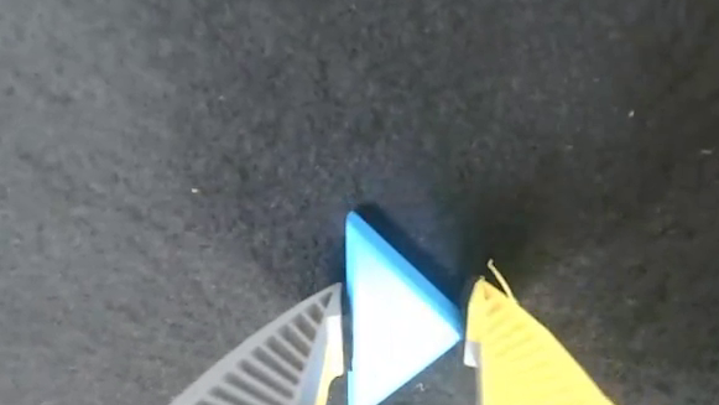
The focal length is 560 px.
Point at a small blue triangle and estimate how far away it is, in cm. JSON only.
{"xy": [405, 322], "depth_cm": 11.0}
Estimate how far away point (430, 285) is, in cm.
11.0
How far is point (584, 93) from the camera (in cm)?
9.5
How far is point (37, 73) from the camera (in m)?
0.094
